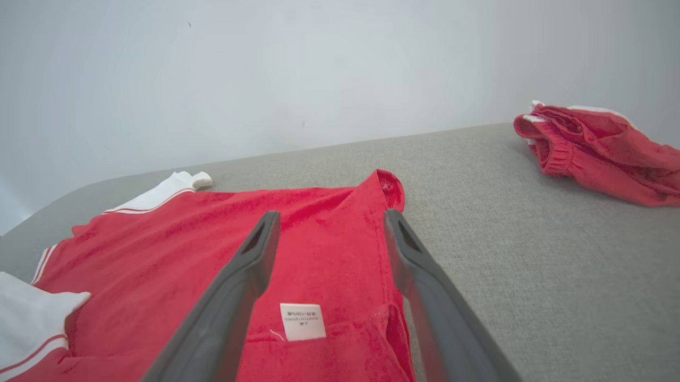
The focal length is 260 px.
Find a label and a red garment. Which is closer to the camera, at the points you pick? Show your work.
Label: pixel (300, 314), depth: about 16.7 cm
Red garment: pixel (591, 147), depth: about 22.9 cm
Compare the depths: 16.7 < 22.9
Closer: label
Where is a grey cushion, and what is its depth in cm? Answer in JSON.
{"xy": [558, 255], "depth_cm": 20.0}
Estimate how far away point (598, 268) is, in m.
0.185
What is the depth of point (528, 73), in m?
0.532
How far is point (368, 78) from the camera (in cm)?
56.8
